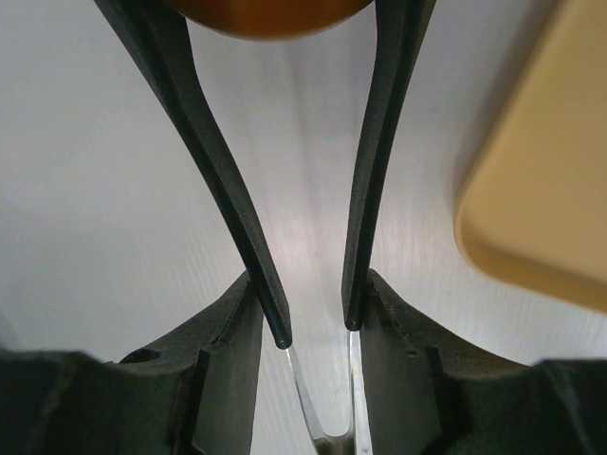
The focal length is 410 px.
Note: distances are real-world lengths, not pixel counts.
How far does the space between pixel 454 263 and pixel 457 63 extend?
94 mm

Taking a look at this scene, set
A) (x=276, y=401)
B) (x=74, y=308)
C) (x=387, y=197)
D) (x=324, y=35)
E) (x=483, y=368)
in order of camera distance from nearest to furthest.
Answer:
(x=483, y=368) < (x=324, y=35) < (x=387, y=197) < (x=74, y=308) < (x=276, y=401)

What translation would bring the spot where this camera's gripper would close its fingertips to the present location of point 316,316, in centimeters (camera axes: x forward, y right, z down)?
(8.1, 0.4, 3.3)

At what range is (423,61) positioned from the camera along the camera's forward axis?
156 millimetres

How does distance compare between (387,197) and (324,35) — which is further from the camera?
(387,197)

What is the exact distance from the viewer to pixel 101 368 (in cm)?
3.9

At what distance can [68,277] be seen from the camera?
0.790ft

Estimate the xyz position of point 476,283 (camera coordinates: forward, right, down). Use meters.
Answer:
(0.205, 0.088, 0.029)

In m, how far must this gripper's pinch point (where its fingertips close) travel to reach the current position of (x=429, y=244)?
0.075

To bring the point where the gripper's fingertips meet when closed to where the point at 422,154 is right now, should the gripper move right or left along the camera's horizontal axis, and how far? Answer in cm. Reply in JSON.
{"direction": "right", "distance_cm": 4.8}

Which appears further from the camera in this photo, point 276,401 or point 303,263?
point 276,401

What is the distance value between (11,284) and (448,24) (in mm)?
274

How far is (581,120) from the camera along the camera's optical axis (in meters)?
0.157

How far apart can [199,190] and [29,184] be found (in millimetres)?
90

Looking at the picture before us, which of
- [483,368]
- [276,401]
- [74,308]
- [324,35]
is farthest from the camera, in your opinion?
[276,401]

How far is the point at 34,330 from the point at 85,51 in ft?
0.623

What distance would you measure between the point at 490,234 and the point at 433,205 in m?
0.030

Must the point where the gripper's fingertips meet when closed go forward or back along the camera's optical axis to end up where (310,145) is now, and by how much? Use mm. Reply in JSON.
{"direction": "forward", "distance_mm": 30}

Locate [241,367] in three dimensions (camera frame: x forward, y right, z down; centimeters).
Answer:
(9.0, -1.3, 3.1)

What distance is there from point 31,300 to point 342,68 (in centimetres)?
23.2

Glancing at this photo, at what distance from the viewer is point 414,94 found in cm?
16.3

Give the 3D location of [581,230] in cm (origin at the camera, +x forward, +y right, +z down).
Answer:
(18.0, 12.6, 0.2)

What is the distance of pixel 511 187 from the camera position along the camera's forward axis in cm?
17.4

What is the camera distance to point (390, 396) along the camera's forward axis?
0.084 metres

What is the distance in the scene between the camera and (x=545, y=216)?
0.586 feet

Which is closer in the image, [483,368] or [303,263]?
[483,368]

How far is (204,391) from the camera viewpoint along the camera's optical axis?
6.1cm
